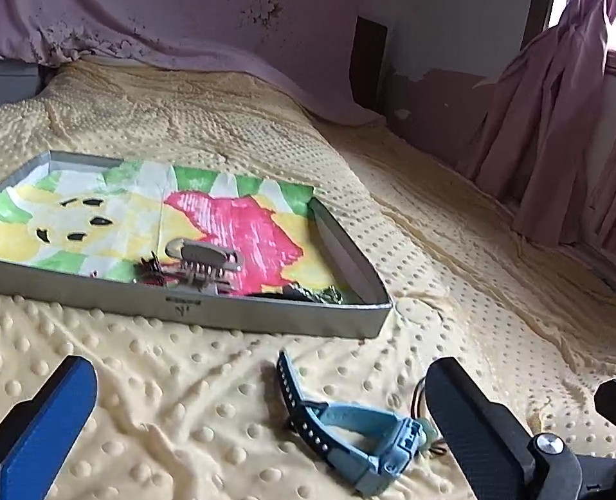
Measured point to point, point <440, 114> and the dark perforated strap at <357, 432> are 1494 millimeters apart.
From where the picture was taken, the dark perforated strap at <357, 432> is about 222 millimeters away.
Seen from the camera, point <166, 268> lies at a depth of 312 millimeters.
Comparing point <164, 128> and point <251, 232>, the more distant object is point <164, 128>.
The depth of point <101, 419> is 178 millimeters.
The estimated depth of point <517, 138> from the camera is 980 millimeters.
The z-distance from the camera to point <440, 114> is 1467 millimeters.
The real-world distance between point <251, 232> and point <517, 138> is approximately 909 millimeters.
